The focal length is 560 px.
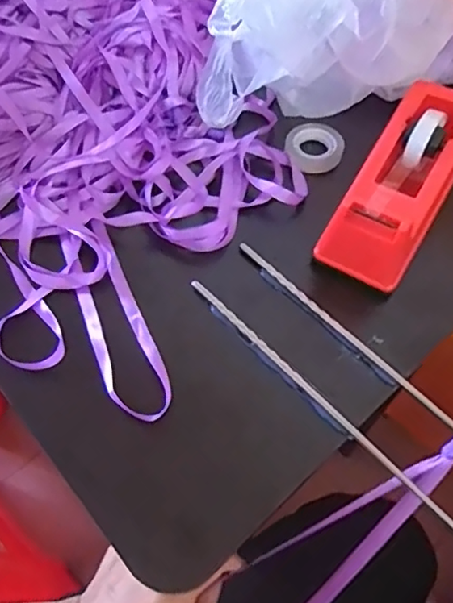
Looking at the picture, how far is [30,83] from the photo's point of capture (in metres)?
0.450

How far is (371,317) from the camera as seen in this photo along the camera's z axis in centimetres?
41.1

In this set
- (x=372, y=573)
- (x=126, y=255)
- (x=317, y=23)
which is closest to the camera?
(x=317, y=23)

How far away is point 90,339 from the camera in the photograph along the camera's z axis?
1.277ft

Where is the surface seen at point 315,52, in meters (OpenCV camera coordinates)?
(0.061, -0.179, 0.398)

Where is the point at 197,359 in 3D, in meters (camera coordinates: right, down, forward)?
(-0.022, 0.039, 0.392)

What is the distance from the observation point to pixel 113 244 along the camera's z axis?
438 millimetres

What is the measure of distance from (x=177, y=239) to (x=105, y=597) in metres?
0.253

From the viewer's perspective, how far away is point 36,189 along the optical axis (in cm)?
42.6

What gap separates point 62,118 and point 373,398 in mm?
324

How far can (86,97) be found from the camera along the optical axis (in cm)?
45.9

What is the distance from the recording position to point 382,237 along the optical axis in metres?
0.372

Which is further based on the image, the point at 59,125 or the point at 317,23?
the point at 59,125

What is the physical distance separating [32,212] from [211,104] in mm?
167

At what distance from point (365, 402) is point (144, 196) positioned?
22.3 centimetres

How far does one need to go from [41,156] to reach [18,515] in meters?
0.859

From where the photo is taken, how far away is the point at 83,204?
1.431ft

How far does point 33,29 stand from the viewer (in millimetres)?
461

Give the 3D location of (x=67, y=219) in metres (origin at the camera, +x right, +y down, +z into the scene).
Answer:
(-0.130, -0.067, 0.435)

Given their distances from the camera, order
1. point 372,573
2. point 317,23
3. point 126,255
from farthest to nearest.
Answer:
point 372,573 > point 126,255 > point 317,23

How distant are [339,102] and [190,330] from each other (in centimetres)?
25.2

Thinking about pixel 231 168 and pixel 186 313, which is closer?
pixel 186 313

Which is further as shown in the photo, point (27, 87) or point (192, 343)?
point (27, 87)
